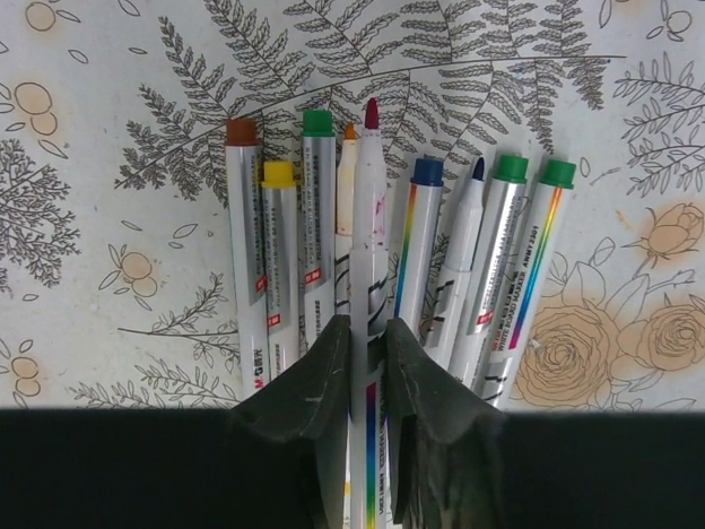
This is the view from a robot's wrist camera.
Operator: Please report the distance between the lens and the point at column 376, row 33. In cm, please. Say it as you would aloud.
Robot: fifteen centimetres
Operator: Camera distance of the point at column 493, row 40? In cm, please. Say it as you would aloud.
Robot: fourteen centimetres
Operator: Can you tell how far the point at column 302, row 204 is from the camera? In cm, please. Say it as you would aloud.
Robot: sixteen centimetres
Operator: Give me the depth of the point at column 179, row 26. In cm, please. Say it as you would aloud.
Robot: fifteen centimetres
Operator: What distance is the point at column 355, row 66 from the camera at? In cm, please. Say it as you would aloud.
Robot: fifteen centimetres
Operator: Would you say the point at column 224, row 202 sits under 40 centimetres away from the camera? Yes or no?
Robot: yes
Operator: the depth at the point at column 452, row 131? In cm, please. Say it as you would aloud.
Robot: fifteen centimetres
